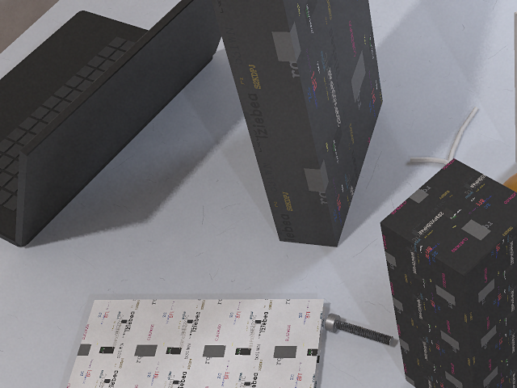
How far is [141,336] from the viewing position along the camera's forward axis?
32.55 inches

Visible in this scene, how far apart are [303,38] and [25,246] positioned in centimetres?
38.5

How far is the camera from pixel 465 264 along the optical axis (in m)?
0.585

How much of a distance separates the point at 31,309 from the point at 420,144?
40.3 centimetres

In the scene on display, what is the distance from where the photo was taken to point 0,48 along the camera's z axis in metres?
1.987

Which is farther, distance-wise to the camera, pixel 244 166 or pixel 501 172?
pixel 244 166

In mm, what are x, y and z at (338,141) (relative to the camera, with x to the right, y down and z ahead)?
(71, -46, 841)

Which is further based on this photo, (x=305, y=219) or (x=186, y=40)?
(x=186, y=40)

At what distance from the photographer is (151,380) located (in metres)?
0.794

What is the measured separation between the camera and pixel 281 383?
0.766 metres

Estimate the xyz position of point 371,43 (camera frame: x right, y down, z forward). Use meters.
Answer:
(0.109, -0.145, 0.923)

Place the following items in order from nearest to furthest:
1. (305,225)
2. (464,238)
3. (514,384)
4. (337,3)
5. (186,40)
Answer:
(464,238), (514,384), (337,3), (305,225), (186,40)

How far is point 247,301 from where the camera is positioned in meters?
0.830

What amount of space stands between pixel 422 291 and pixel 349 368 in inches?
6.43

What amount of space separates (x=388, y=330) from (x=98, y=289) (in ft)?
0.902

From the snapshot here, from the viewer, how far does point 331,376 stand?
2.542 feet

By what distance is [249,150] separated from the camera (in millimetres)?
977

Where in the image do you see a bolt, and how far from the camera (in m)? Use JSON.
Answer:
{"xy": [353, 329], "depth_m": 0.789}
